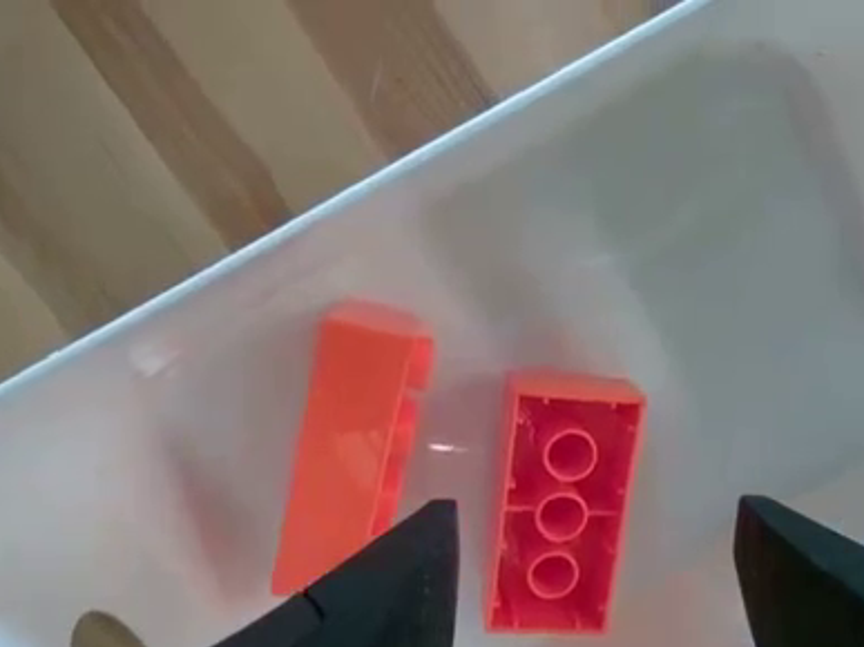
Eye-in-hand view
Q: wrist view, how much up or down to line the jaws with the orange-red block at pixel (x=376, y=344)?
A: up 1.3 centimeters
Q: The gripper needs to line up with the orange-red block at pixel (x=376, y=344); what side-to-side move does that take?
A: left 4.5 centimeters
Q: Are my finger tips less than 4 centimeters off from the red block at pixel (x=574, y=411)?
A: no
Q: How far forward is the orange-red block at pixel (x=376, y=344), measured from the fingertips along where the gripper points?
A: approximately 5.4 centimeters
